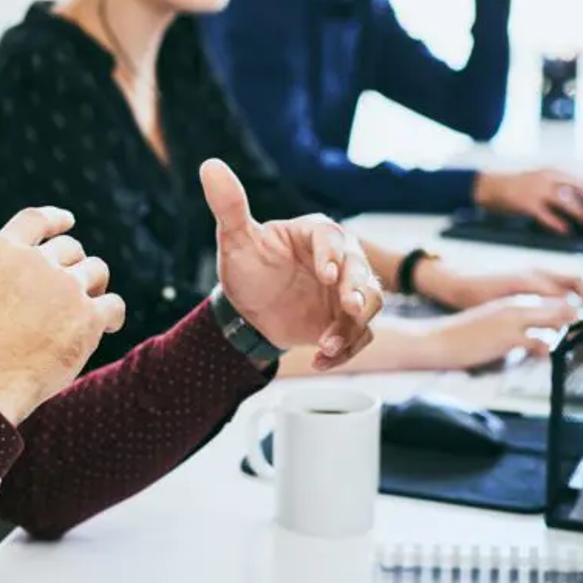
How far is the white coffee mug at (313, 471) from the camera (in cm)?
105.6
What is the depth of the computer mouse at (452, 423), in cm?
123.8
